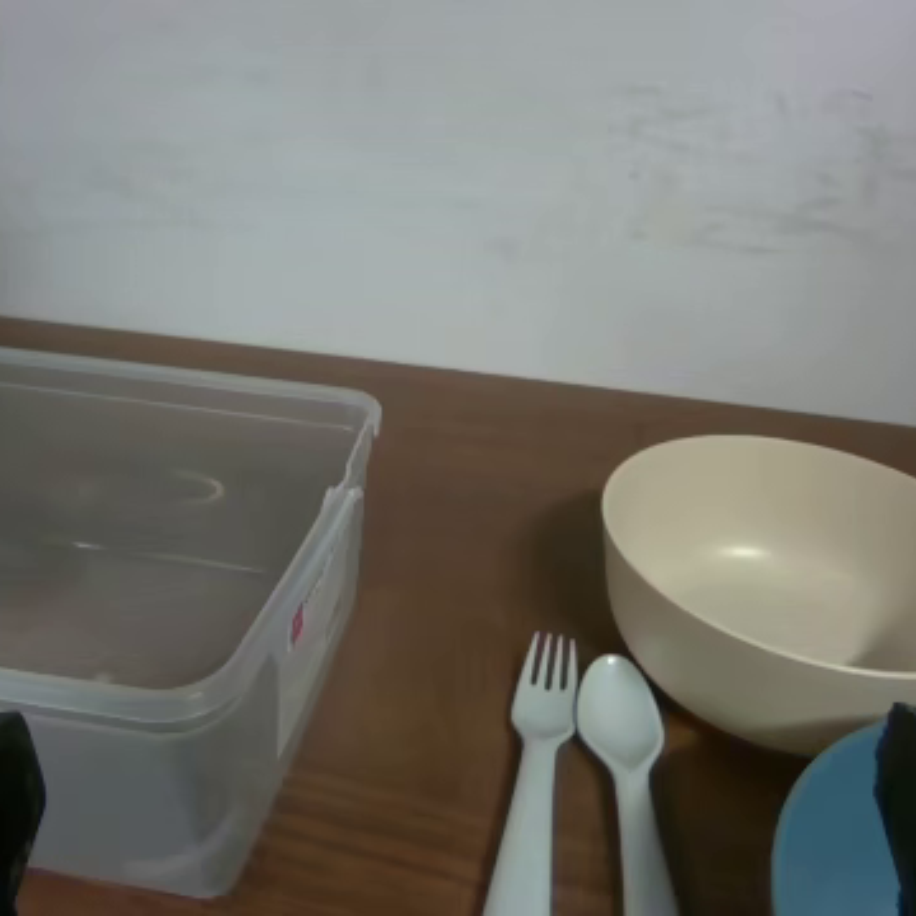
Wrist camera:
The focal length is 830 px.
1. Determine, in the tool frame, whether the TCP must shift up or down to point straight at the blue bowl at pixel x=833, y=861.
down
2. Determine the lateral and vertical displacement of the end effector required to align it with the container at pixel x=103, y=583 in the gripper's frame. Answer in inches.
6.3 to the left; 5.8 down
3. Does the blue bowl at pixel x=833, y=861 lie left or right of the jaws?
right
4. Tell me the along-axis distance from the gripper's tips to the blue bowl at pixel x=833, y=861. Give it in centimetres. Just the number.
8.9
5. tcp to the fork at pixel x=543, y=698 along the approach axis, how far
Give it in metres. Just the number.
0.188
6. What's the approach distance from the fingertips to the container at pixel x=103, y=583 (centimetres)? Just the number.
25.6
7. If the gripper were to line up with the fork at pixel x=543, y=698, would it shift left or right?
right
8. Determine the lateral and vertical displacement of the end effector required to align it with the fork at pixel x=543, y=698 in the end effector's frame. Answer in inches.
1.6 to the right; 6.1 down
